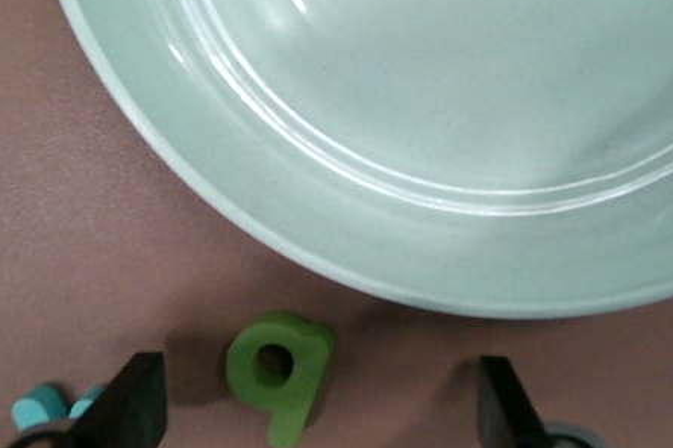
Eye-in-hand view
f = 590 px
[INFO] the green plate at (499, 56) left-right relation to gripper: right
